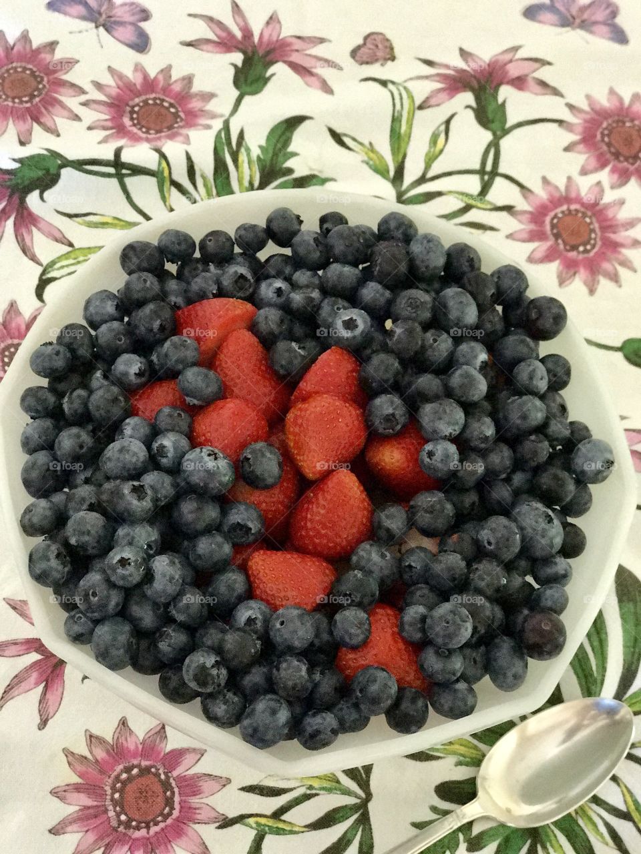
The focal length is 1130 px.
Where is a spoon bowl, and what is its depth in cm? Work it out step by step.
Pixel: (555, 761)
Opposite edges: (485, 808), (628, 710)
Span in the image = √((628 − 485)² + (808 − 710)²) = 173 px
Actual span ≈ 5.8 cm
Depth = focal length × actual span / span in the image = 1130 × 5.8 / 173 = 37.9 cm
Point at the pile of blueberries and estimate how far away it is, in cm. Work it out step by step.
Pixel: (183, 532)
Opposite edges: (29, 490), (610, 460)
Span in the image = √((610 − 29)² + (490 − 460)²) = 582 px
Actual span ≈ 18.6 cm
Depth = focal length × actual span / span in the image = 1130 × 18.6 / 582 = 36.1 cm
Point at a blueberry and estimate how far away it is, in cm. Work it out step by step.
Pixel: (537, 530)
Opposite edges: (524, 502), (551, 556)
Span in the image = √((551 − 524)² + (556 − 502)²) = 60 px
Actual span ≈ 1.9 cm
Depth = focal length × actual span / span in the image = 1130 × 1.9 / 60 = 35.8 cm
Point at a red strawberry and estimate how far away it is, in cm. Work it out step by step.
Pixel: (250, 374)
Opposite edges: (225, 339), (281, 417)
Span in the image = √((281 − 225)² + (417 − 339)²) = 96 px
Actual span ≈ 3.2 cm
Depth = focal length × actual span / span in the image = 1130 × 3.2 / 96 = 37.7 cm
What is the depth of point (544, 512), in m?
0.357
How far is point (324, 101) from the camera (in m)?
0.506
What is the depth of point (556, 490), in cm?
36.4
